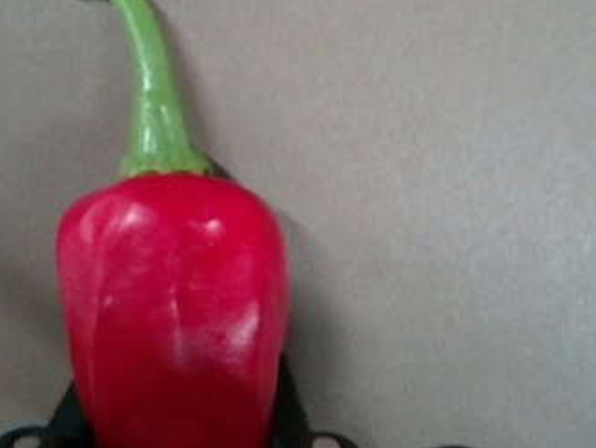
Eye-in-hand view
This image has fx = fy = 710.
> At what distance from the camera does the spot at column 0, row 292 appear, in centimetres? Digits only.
14.9
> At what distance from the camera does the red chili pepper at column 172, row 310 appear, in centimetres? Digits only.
11.8
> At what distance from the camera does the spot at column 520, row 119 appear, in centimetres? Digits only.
14.9
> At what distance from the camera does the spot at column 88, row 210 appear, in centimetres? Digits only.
11.8
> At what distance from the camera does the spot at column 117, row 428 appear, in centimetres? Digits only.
12.3
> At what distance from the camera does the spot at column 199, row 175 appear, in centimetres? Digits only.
12.3
